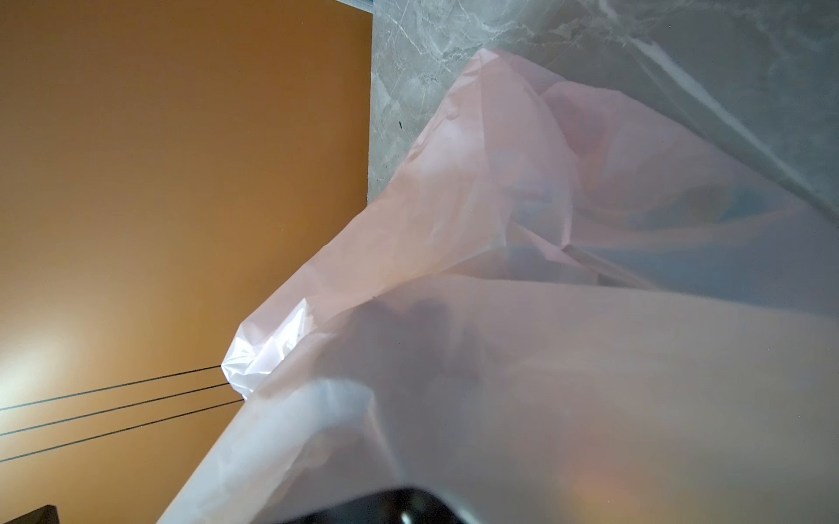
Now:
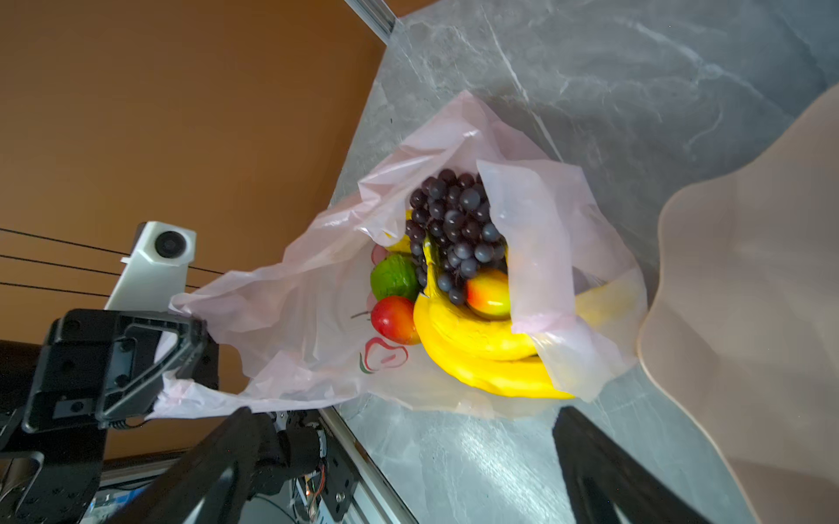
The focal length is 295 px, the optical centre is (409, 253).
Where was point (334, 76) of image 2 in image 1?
[326, 91]
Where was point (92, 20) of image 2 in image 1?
[66, 169]
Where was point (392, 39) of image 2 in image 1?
[375, 5]
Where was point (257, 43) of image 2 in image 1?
[228, 101]
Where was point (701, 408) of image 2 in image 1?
out of view
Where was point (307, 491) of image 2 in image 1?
out of view
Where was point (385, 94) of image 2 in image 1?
[385, 88]
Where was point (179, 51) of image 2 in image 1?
[156, 155]
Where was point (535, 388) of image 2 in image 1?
out of view
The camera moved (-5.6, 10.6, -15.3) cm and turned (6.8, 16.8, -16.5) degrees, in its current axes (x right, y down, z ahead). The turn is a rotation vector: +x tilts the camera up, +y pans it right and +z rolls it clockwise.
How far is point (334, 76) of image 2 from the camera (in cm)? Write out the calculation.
Match in image 1: (326, 91)
Lens distortion: small, but non-square pixels can throw off triangulation
Depth by eye ≈ 65.8 cm
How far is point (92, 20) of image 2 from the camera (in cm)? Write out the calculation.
Match in image 1: (66, 169)
Lens distortion: small, but non-square pixels can throw off triangulation
Depth by eye ≈ 41.8 cm
